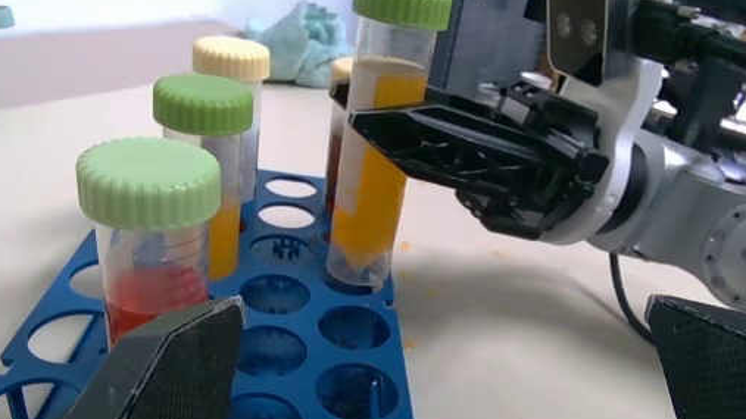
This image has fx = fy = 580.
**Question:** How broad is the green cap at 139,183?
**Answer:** roughly 0.033 meters

